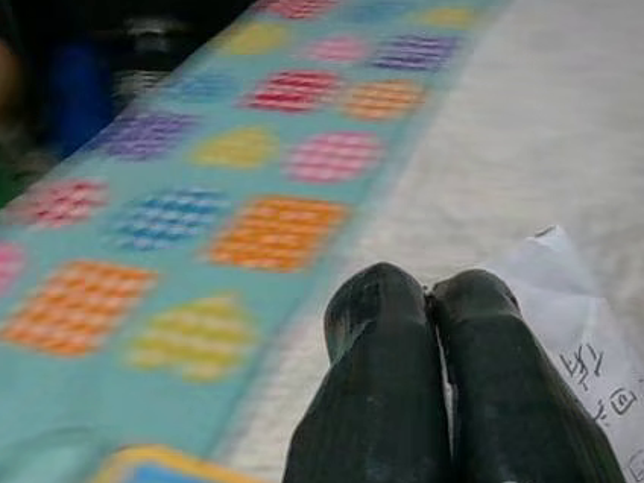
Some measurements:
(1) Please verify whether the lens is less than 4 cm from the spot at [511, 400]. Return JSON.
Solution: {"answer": false}
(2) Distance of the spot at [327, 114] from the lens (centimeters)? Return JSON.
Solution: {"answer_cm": 93.7}
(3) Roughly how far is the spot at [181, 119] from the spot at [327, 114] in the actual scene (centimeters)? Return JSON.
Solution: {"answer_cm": 23.7}
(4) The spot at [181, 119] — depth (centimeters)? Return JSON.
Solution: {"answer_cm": 100.0}
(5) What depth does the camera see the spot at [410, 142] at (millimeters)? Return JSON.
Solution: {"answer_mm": 846}
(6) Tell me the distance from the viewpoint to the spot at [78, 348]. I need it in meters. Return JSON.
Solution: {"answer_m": 0.641}
